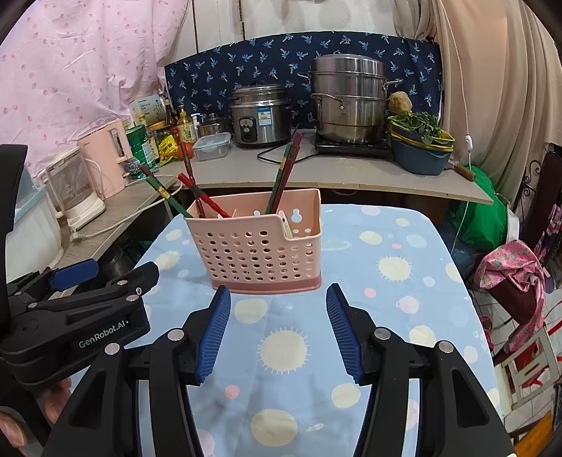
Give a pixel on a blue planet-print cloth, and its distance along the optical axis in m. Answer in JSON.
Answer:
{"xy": [387, 318], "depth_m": 0.287}

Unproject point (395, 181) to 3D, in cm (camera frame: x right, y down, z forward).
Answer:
(33.4, -13.8, 59.0)

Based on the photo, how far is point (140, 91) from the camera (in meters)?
0.846

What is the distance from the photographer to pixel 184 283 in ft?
1.265

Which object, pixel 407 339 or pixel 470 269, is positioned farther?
pixel 470 269

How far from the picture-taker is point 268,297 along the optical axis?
34.4cm

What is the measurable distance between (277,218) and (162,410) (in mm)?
242

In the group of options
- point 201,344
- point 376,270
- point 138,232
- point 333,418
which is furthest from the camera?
point 138,232

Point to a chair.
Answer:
(513, 301)

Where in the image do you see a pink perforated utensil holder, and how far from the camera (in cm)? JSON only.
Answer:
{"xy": [255, 249], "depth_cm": 30.4}

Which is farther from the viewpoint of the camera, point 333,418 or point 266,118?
point 266,118

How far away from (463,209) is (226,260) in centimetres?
87.1

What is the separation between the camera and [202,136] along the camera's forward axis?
92.2 cm

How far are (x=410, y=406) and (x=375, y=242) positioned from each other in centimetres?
31.5

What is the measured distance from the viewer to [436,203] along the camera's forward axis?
65.9 cm

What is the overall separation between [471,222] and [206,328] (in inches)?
37.55

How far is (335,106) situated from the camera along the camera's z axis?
655 millimetres

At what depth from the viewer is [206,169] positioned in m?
0.754

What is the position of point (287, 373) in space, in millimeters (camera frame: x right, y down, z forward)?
(9, 182, 244)

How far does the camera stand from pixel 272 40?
79.9 centimetres
